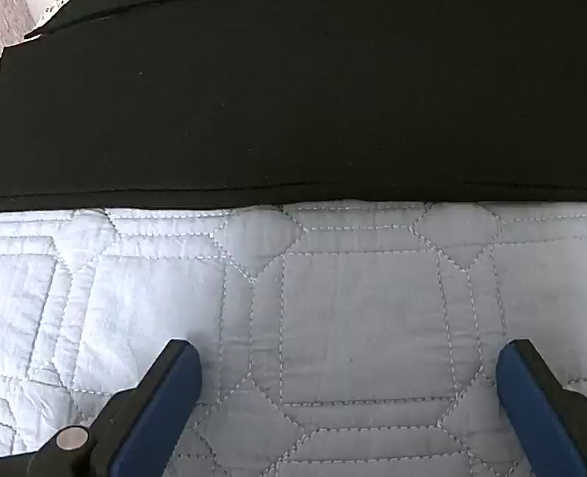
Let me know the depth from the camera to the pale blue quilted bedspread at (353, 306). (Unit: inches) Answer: ~5.0 inches.
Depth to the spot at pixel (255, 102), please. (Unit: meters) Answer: ~0.166 meters.
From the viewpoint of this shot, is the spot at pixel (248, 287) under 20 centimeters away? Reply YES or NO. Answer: YES.
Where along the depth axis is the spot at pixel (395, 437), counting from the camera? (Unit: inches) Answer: ~4.1 inches.
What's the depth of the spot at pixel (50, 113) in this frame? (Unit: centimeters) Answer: ~18.3 centimeters.
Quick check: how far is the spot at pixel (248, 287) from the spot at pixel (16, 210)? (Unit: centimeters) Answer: ~10.8 centimeters.
